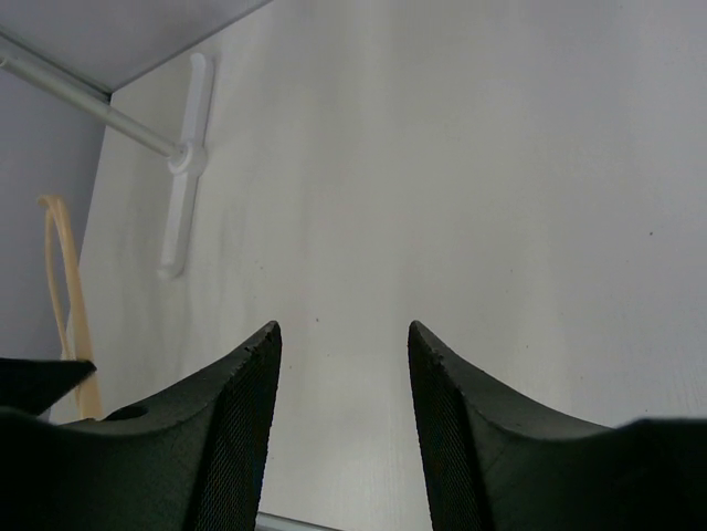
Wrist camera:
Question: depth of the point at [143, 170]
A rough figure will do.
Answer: 746 millimeters

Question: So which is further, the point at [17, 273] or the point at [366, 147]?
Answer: the point at [17, 273]

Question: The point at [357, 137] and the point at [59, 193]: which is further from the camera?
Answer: the point at [59, 193]

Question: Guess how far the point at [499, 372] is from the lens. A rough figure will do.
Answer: 360 millimeters

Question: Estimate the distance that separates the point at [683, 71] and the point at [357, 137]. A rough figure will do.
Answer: 306 millimeters

